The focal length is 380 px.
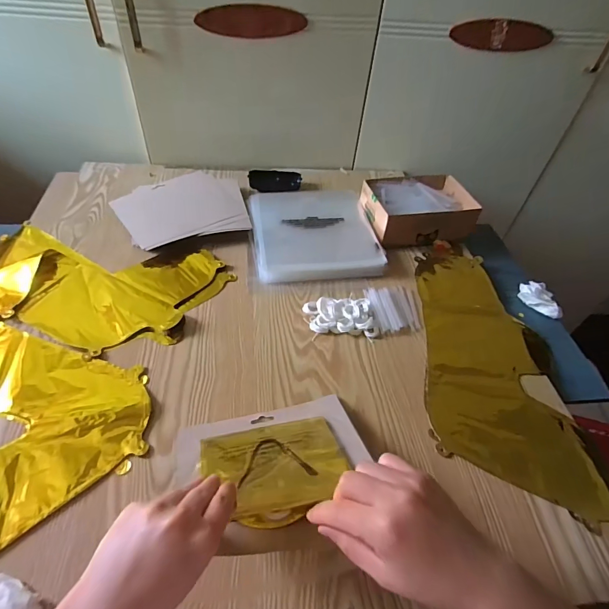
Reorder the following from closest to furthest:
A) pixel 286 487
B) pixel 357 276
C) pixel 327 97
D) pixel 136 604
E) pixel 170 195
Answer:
pixel 136 604 < pixel 286 487 < pixel 357 276 < pixel 170 195 < pixel 327 97

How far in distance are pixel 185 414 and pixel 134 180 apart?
569mm

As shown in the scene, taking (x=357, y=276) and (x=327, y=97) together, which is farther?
(x=327, y=97)

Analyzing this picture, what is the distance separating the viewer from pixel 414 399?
499 millimetres

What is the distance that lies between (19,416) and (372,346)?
1.496 feet

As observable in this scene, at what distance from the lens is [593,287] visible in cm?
132.8

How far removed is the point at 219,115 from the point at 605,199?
110.9 centimetres

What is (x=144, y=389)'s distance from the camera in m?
0.468

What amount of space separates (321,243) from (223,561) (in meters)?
0.477

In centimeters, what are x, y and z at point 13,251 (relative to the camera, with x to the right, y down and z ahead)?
(-49.6, -9.0, 62.4)

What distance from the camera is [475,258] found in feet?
2.302

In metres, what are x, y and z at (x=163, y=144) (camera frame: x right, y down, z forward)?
(-0.305, -0.344, 0.799)

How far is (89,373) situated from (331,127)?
0.701 meters

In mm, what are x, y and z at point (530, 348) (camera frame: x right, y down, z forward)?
(340, 67, 588)

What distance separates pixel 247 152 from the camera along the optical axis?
86.9 cm

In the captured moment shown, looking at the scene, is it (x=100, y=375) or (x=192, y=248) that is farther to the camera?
(x=192, y=248)

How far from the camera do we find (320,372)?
0.514 meters

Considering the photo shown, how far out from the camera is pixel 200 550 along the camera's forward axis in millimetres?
255

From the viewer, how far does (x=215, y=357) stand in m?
0.515

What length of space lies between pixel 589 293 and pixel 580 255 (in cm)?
17.1

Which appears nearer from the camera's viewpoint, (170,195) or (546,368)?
(546,368)

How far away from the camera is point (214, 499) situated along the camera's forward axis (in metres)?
0.293

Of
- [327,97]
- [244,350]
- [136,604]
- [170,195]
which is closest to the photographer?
[136,604]
